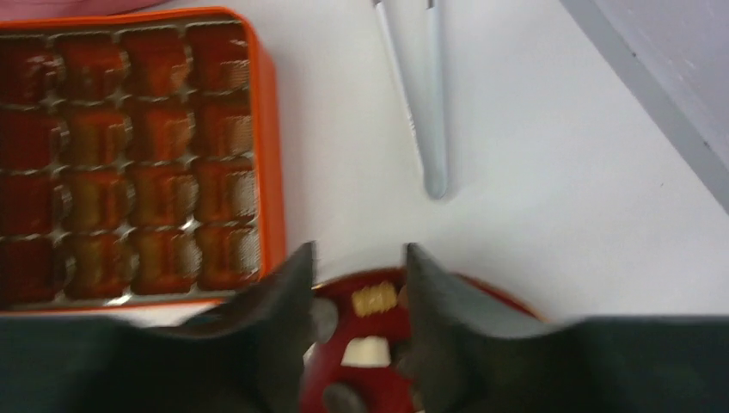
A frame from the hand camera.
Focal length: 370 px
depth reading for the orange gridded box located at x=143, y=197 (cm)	25
